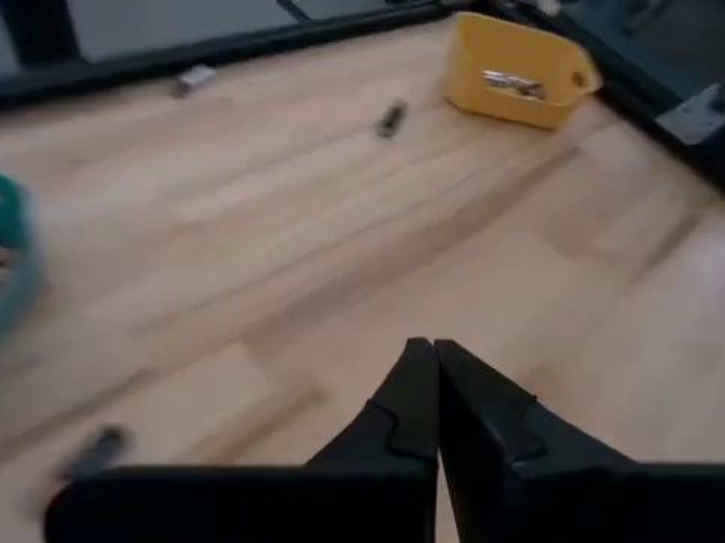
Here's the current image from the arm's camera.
### What distance is point (621,115) from the camera at?
About 0.582 m.

### Is point (468,46) less than 1.1 m out from the lens?
Yep.

### Determine whether point (533,287) is located at a distance greater than 0.3 m from the camera.
Yep.

### Which is the more faraway one, point (278,328) or point (642,325)?
I think point (642,325).

### Depth reading at point (718,426)?
The depth is 0.343 m.

